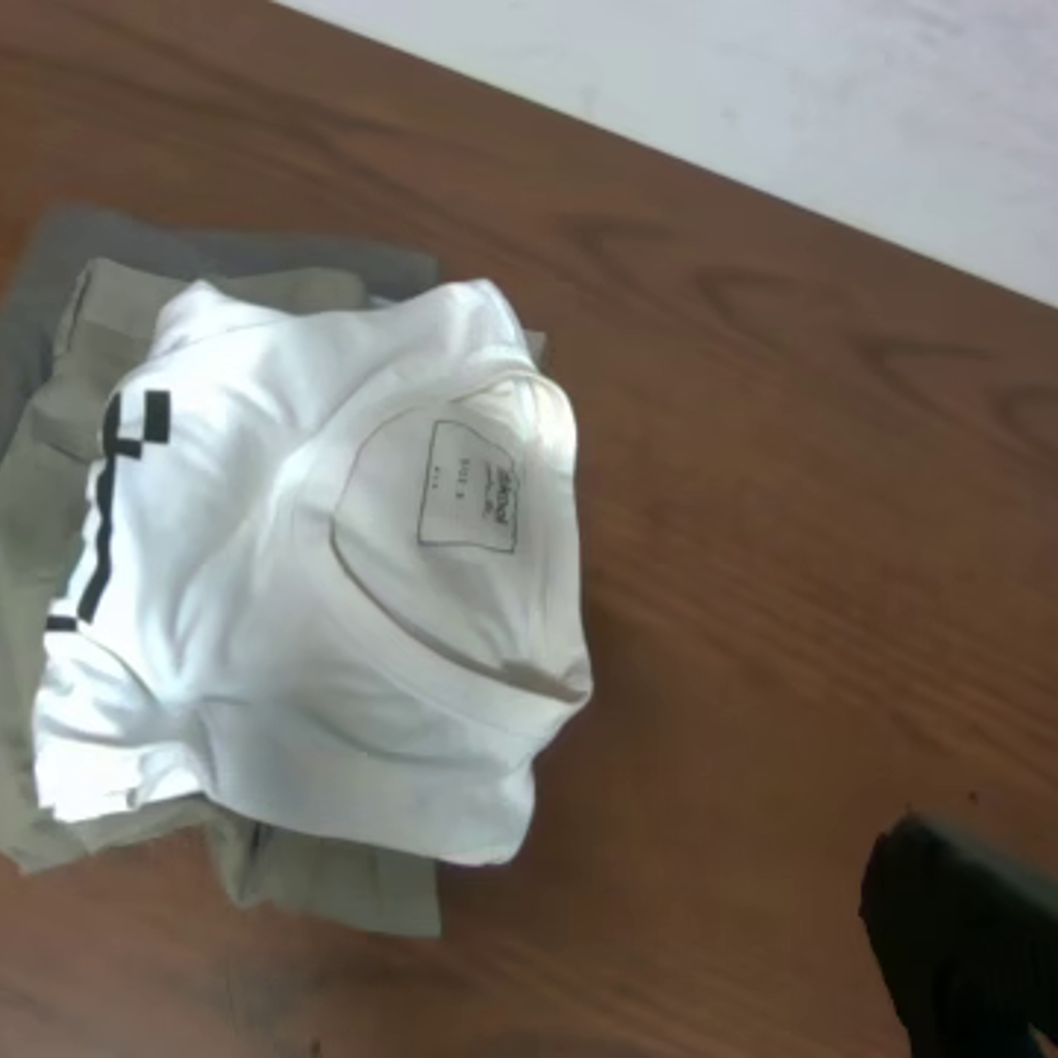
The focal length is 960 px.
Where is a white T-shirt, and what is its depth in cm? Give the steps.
Location: (318, 665)
Edge pixels: (298, 829), (355, 312)
Size in pixels = √((355 − 298)² + (829 − 312)²) = 520 px
Real size ≈ 20.7 cm
Distance from the camera = focal length × real size / size in pixels = 960 × 20.7 / 520 = 38.2 cm
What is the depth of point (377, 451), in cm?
39.4
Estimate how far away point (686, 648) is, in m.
0.490
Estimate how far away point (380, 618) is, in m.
0.362
